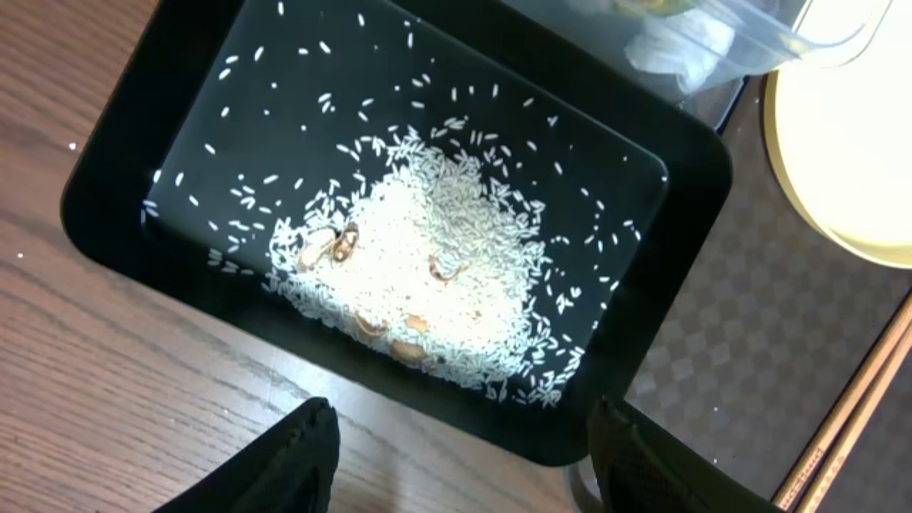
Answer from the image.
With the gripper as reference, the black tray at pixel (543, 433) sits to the right.
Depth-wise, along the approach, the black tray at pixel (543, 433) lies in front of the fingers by 11.5 centimeters.
